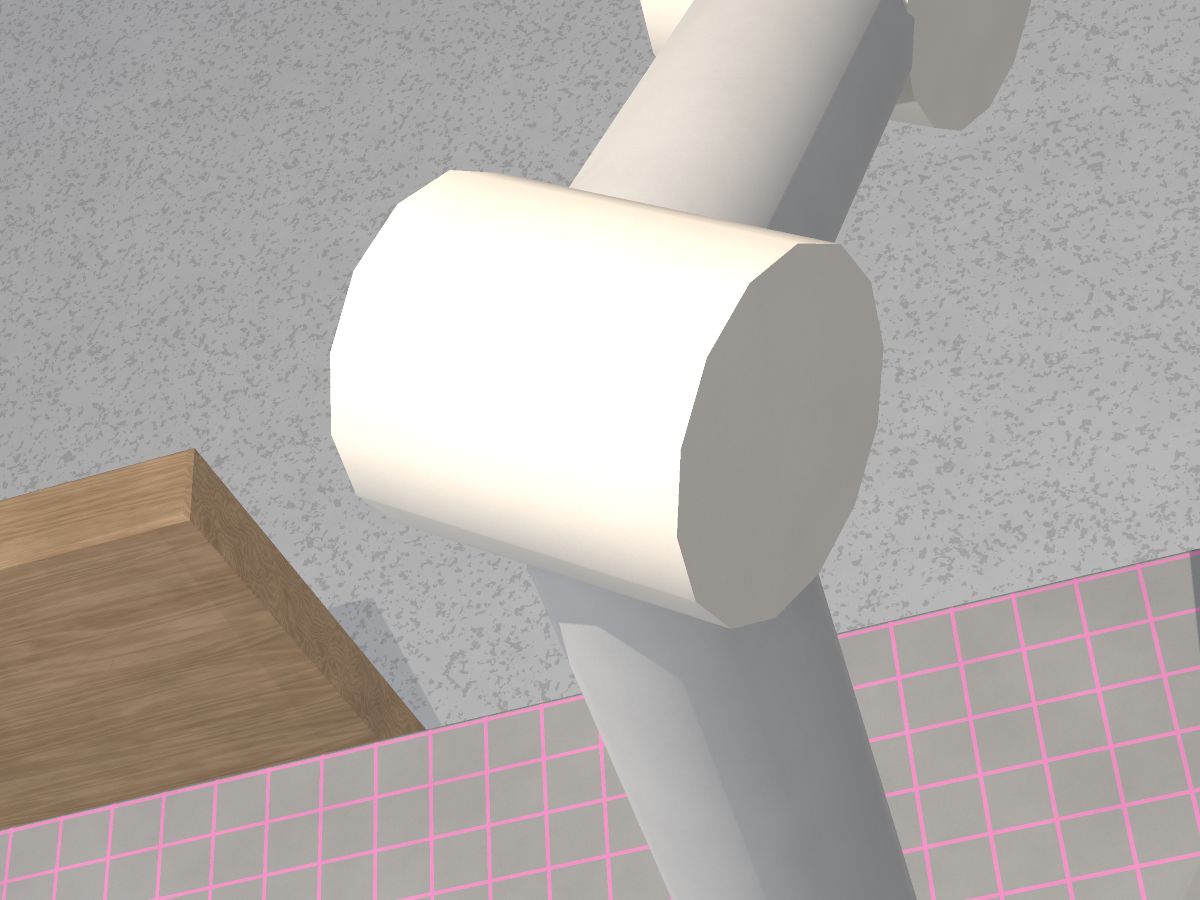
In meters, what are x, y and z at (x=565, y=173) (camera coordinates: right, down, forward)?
(-0.038, -0.306, 2.591)

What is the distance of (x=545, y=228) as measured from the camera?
0.494 m

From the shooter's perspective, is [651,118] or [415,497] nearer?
[415,497]

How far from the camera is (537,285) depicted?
1.586ft

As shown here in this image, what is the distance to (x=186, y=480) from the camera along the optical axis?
171.2cm

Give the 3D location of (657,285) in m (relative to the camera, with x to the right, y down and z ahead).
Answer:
(0.012, -0.033, 0.472)

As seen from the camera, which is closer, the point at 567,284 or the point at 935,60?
the point at 567,284

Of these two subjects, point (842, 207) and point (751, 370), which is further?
point (842, 207)

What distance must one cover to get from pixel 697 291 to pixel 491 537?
7.5cm

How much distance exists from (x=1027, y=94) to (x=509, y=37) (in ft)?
2.137

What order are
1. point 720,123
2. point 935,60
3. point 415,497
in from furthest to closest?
point 935,60 → point 720,123 → point 415,497

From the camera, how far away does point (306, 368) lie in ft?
8.378

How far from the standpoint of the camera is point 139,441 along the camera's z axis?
2.576 metres

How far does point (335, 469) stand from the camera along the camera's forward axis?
2.453 meters

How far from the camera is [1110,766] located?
91.4 centimetres

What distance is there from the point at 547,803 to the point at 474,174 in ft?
1.688

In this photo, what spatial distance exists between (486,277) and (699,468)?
64 mm

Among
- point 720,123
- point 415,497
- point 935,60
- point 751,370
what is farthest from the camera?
point 935,60

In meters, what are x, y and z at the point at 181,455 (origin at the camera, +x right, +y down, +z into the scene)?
(-0.309, 0.004, 1.727)

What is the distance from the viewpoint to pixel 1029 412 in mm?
2195

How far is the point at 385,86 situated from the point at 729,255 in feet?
7.728

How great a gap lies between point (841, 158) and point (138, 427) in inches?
82.07

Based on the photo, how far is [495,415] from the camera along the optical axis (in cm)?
48.2
